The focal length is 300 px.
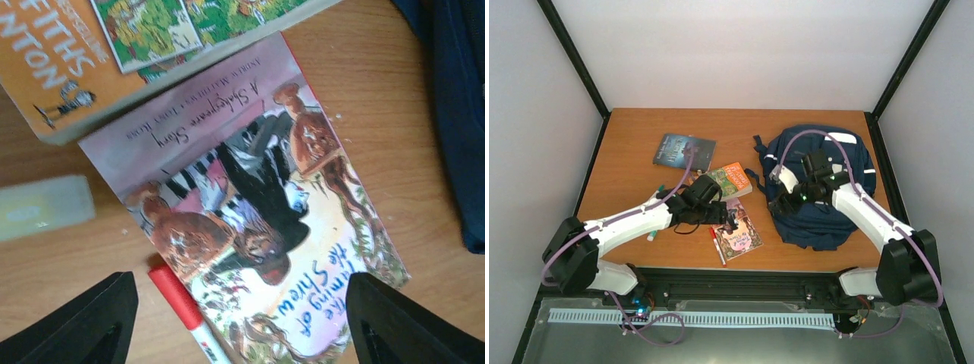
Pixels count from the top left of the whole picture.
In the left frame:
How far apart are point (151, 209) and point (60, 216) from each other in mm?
41

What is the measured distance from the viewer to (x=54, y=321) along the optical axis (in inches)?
2.41

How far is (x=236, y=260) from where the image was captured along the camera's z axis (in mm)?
166

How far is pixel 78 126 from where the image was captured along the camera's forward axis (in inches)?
5.03

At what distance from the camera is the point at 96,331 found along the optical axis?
0.067m

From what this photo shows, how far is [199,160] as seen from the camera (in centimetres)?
15.5

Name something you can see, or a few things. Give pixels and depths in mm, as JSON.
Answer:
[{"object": "red pen", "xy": [182, 307], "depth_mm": 159}, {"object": "pale eraser", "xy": [45, 209], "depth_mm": 133}, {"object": "pink Shrew paperback", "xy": [258, 212], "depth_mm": 171}]

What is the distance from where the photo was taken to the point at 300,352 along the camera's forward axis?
0.186m

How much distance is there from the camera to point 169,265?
0.492ft

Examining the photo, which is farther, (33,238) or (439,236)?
(439,236)

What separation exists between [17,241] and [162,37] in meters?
0.119

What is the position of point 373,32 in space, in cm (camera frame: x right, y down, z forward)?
(9.1, -10.3, 20.0)

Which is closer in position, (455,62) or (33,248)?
(33,248)

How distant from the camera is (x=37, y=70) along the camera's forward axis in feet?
0.388

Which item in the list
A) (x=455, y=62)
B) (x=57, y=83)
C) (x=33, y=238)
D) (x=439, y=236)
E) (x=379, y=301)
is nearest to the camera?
(x=379, y=301)

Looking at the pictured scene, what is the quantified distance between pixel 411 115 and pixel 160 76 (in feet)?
0.601

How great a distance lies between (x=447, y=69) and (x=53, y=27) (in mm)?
226

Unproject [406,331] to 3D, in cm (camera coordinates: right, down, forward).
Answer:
(3.3, 2.9, 5.8)
